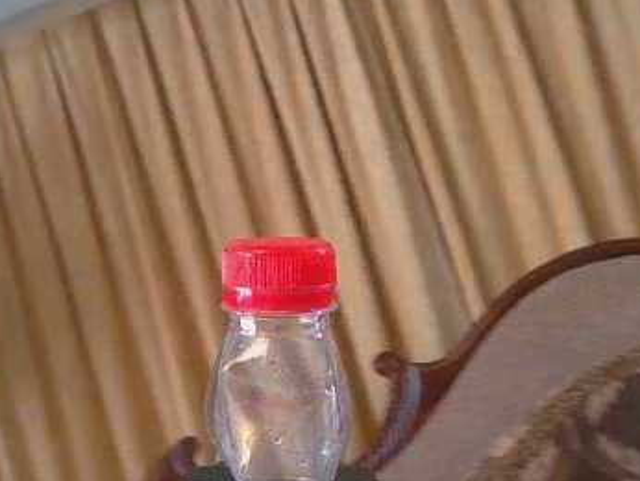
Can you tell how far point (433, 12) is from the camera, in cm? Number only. 239.4
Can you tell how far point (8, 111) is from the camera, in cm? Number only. 252.6
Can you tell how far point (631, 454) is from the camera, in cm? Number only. 138.4
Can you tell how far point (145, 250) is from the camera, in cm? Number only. 241.7
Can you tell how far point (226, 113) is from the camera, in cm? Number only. 242.2
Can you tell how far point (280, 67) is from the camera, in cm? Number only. 239.2
